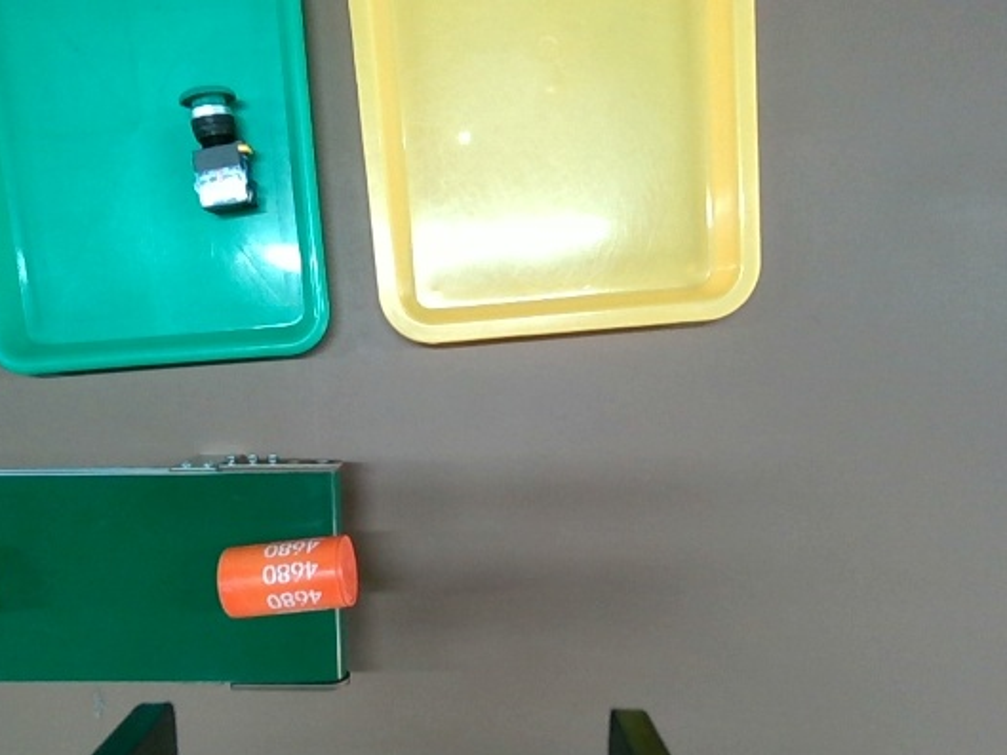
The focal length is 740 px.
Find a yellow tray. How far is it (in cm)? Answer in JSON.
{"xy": [560, 147], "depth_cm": 52.0}
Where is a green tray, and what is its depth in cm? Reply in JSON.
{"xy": [103, 267], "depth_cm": 54.2}
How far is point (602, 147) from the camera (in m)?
0.52
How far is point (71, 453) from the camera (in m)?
0.56
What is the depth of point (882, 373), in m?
0.54
